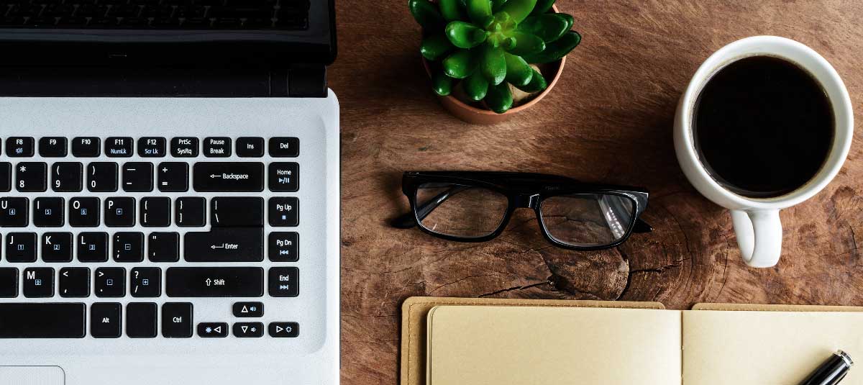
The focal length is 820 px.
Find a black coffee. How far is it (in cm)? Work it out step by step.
Position in the image: (762, 127)
Edge pixels: (719, 70), (805, 182)
Size in the image = √((805 − 719)² + (182 − 70)²) = 141 px
True size ≈ 7.3 cm
Depth = focal length × true size / size in the image = 820 × 7.3 / 141 = 42.5 cm
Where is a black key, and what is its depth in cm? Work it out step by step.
Position in the image: (214, 281)
Edge pixels: (165, 282), (263, 281)
Size in the image = √((263 − 165)² + (282 − 281)²) = 98 px
True size ≈ 4.8 cm
Depth = focal length × true size / size in the image = 820 × 4.8 / 98 = 40.2 cm
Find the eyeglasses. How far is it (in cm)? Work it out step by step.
Position in the image: (513, 191)
Edge pixels: (405, 194), (651, 228)
Size in the image = √((651 − 405)² + (228 − 194)²) = 248 px
True size ≈ 13.5 cm
Depth = focal length × true size / size in the image = 820 × 13.5 / 248 = 44.6 cm
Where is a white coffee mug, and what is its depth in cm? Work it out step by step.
Position in the image: (767, 209)
Edge pixels: (746, 263), (779, 38)
Size in the image = √((779 − 746)² + (263 − 38)²) = 227 px
True size ≈ 11.3 cm
Depth = focal length × true size / size in the image = 820 × 11.3 / 227 = 40.8 cm
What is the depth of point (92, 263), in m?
0.40
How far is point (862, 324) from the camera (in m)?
0.44
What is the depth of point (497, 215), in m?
0.45
